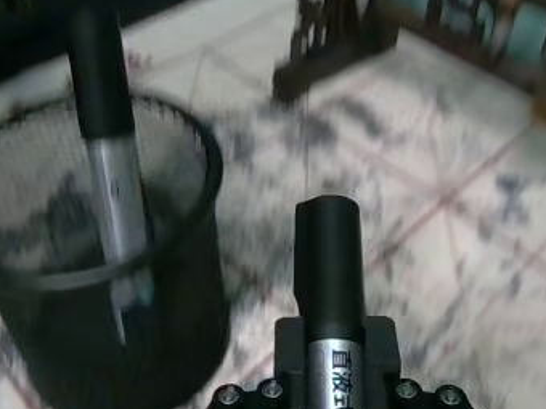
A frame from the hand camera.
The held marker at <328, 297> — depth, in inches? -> 6.5 in
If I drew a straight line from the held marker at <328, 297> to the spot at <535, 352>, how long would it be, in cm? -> 10.9 cm
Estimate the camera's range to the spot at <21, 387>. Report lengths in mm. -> 231 mm
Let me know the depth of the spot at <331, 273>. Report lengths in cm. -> 16.7 cm
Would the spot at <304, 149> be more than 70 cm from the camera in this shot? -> nope
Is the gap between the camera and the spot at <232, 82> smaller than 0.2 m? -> nope
